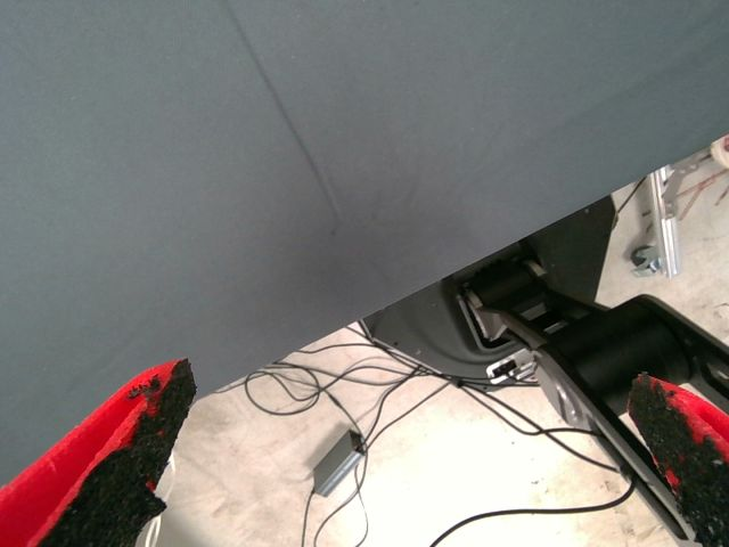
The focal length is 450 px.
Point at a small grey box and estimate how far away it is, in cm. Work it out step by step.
Pixel: (345, 455)
Edges: (314, 488), (361, 437)
Apparent size = √((361 - 314)² + (488 - 437)²) = 69 px
Physical size ≈ 26.7 cm
Depth = focal length · physical size / apparent size = 450 · 26.7 / 69 = 174.1 cm
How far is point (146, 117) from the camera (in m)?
0.248
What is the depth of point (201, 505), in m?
1.687
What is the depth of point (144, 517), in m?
0.077
